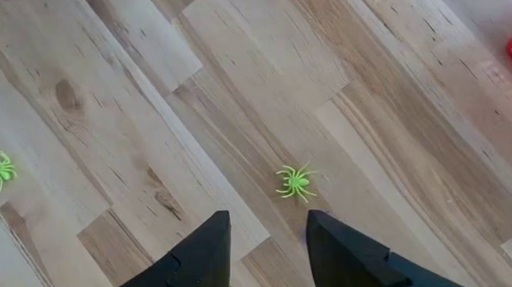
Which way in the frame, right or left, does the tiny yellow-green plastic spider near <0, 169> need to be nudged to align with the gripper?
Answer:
right
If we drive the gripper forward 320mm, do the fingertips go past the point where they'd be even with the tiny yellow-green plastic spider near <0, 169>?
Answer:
yes
